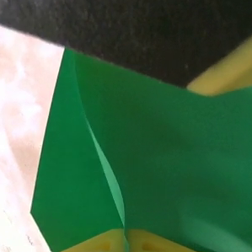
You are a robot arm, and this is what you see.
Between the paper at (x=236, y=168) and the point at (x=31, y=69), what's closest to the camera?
The paper at (x=236, y=168) sits closer.
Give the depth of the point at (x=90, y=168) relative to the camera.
Roughly 13 centimeters from the viewpoint.
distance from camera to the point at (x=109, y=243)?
Close to 8 centimeters.
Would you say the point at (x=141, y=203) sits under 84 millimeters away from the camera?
No
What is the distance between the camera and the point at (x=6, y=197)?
Roughly 18 centimeters.
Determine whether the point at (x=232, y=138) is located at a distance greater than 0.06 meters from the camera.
Yes
